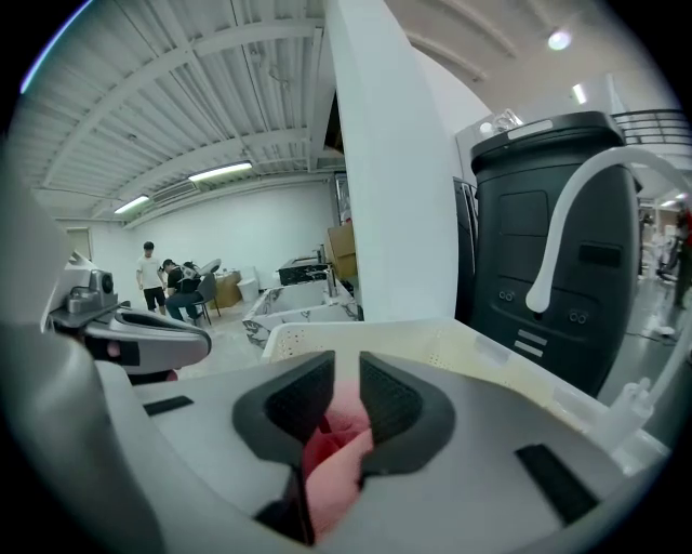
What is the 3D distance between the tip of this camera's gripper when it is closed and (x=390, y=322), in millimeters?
217

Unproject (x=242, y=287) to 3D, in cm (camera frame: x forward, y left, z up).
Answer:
(329.3, 233.4, -29.8)

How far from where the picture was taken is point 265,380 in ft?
0.191

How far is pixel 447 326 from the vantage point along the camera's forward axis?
0.315 meters

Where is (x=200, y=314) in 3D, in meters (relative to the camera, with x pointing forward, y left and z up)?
(2.326, 2.649, -0.731)

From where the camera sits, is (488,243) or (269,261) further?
(269,261)

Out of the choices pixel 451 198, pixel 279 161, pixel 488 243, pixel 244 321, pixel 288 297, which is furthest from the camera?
pixel 279 161

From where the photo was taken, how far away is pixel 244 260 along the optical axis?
3494mm

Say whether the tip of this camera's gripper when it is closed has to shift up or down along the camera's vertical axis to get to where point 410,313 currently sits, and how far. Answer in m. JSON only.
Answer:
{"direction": "down", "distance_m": 0.060}

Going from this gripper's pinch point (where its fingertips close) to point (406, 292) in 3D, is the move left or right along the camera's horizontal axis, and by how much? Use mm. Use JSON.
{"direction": "right", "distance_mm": 169}

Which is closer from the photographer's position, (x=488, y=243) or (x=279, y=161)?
(x=488, y=243)

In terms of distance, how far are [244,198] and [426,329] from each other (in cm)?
434.7

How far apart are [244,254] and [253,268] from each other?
0.393 m

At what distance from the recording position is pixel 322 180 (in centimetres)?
355.1

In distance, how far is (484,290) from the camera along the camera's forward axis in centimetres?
48.1

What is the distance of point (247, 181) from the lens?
10.484ft

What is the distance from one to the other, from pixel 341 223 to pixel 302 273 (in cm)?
104.0

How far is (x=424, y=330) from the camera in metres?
0.321

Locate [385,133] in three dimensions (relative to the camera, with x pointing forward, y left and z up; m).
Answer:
(0.320, -0.094, 0.342)

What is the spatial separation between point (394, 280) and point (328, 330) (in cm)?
23.7

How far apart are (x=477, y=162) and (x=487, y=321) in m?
0.550

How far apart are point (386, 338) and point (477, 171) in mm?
635

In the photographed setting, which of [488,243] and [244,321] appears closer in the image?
[488,243]

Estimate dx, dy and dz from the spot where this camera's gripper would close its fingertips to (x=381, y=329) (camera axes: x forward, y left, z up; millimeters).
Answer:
(191, -72, -52)

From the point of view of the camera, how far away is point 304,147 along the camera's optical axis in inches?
100.15

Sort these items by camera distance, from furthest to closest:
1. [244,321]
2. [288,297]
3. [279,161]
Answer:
[279,161] → [288,297] → [244,321]

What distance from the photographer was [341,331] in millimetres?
280
